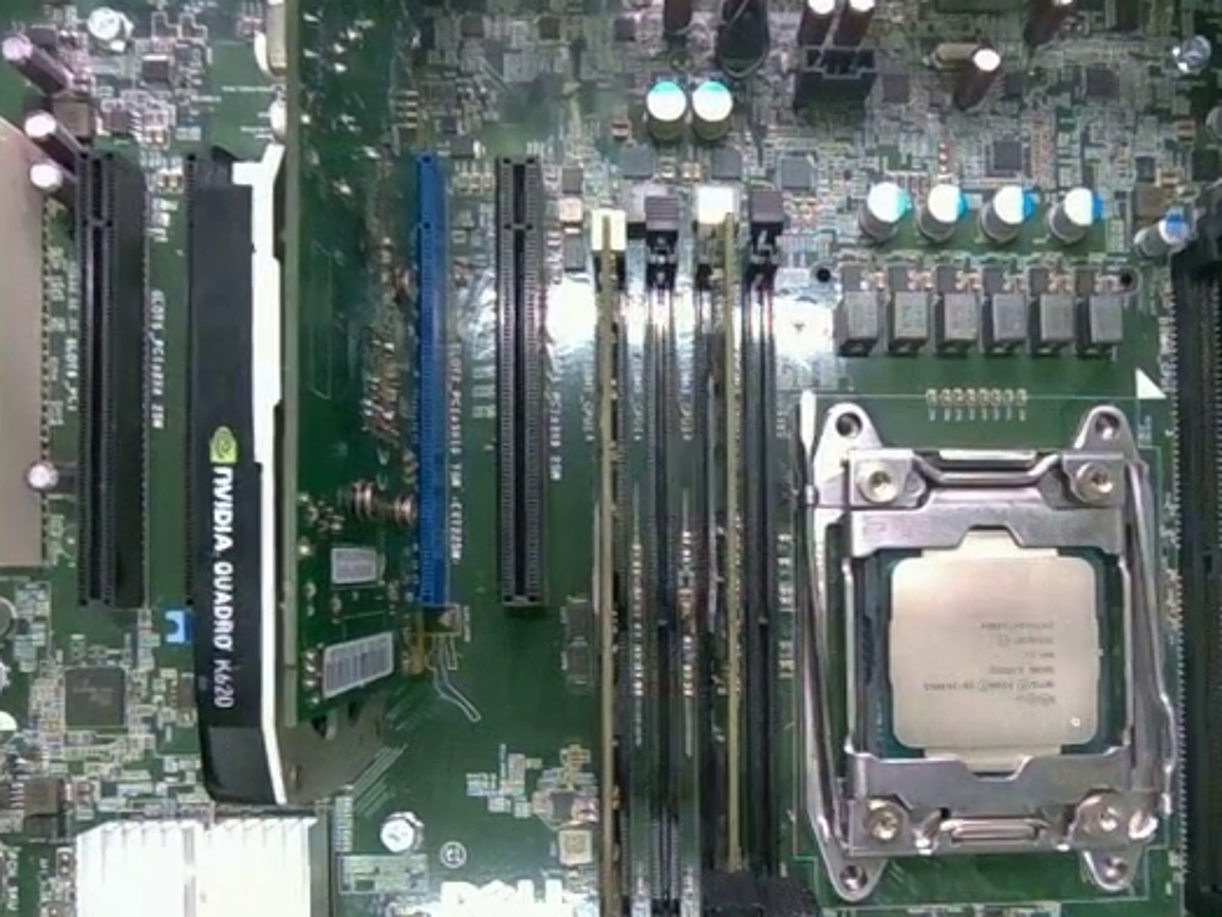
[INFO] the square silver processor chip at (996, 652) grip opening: 4.4 centimeters.
